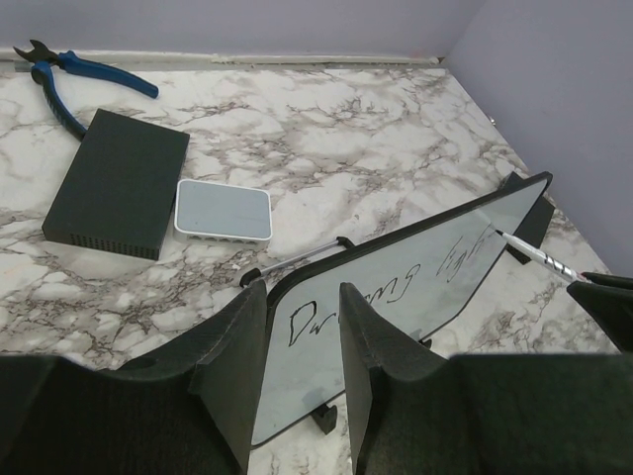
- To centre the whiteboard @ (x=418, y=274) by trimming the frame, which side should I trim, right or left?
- Left.
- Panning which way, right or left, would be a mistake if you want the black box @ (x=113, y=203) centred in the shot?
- Right.
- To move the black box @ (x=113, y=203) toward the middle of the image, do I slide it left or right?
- Right.
